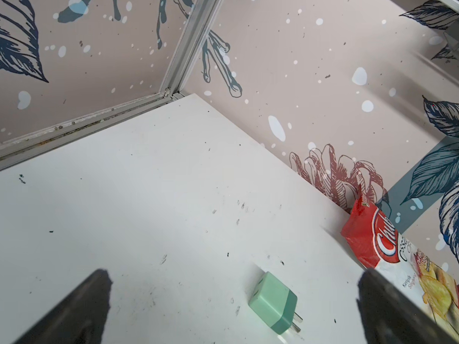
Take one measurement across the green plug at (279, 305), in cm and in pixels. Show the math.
Actual size: about 4.4 cm
Edges: (264, 321), (292, 292)
Apparent size = sqrt((292 - 264)^2 + (321 - 292)^2) = 40 px
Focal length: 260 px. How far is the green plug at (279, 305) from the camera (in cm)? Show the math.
Depth = focal length * actual size / apparent size = 260 * 4.4 / 40 = 28.6 cm
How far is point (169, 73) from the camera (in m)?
0.624
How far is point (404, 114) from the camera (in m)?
0.524
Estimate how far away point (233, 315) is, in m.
0.281
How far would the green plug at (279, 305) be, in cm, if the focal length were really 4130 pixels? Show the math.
Depth = focal length * actual size / apparent size = 4130 * 4.4 / 40 = 454.3 cm
